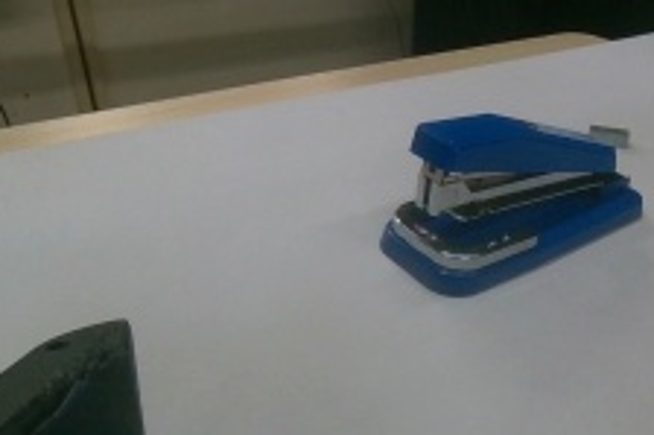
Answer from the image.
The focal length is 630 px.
Physically, the blue stapler at [524, 194] is about 4 inches in length.
From the image, the width of the blue stapler at [524, 194] is estimated at 3 inches.
